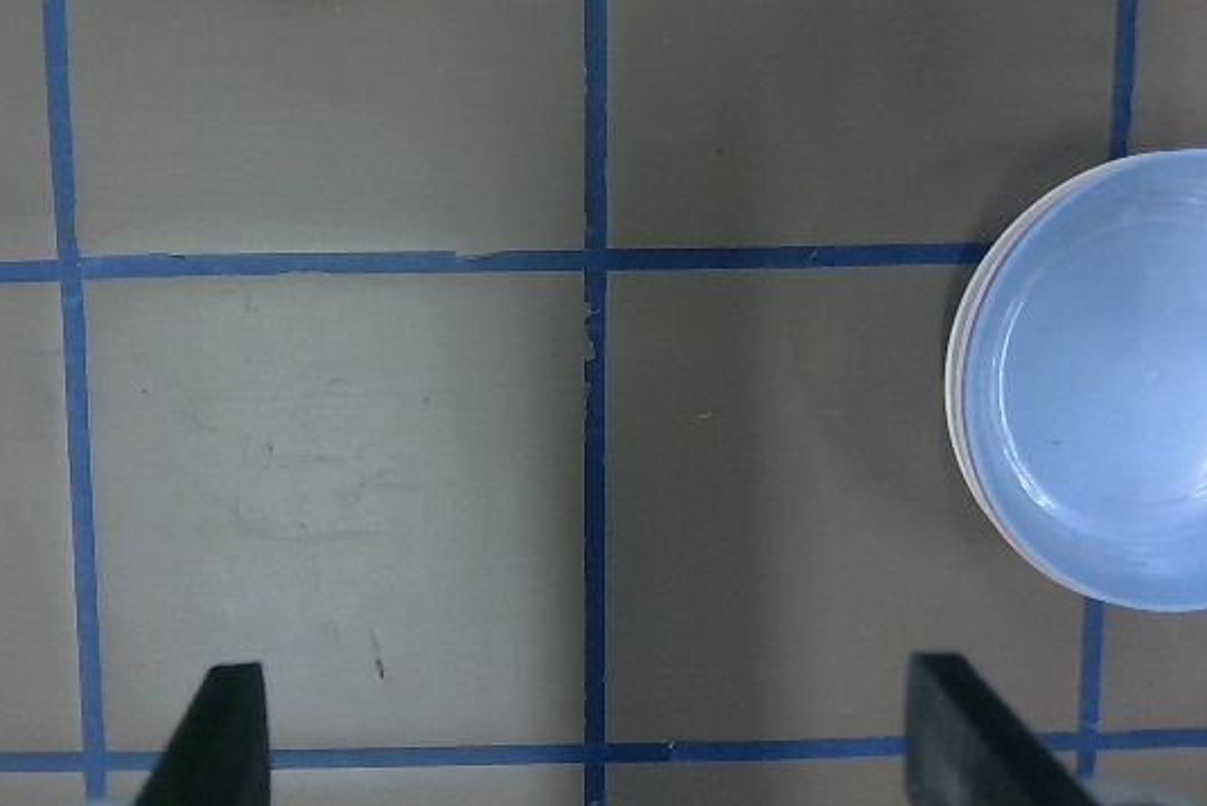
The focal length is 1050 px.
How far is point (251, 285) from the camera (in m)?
0.484
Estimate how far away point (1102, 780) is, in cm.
51.5
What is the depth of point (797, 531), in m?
0.499
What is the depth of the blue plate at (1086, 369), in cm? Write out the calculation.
Physical size ~ 18.2 cm
Edges: (1081, 181), (1081, 590)
Size in pixels = 590 - 181 = 409 px
Distance from the camera = focal length * physical size / size in pixels = 1050 * 18.2 / 409 = 46.7 cm
